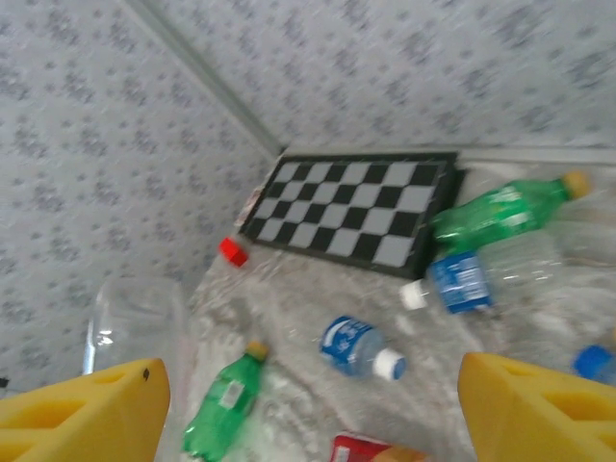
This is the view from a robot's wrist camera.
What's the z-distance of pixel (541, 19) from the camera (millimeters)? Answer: I'd say 364 millimeters.
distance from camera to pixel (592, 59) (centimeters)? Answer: About 37.2 centimeters.
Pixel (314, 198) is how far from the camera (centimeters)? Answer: The camera is 62.0 centimeters from pixel (314, 198).
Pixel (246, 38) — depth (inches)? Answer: I'd estimate 24.0 inches.
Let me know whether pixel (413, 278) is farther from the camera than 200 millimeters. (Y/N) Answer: Y
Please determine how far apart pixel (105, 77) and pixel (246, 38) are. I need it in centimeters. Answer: Somewhere around 24.7 centimeters.
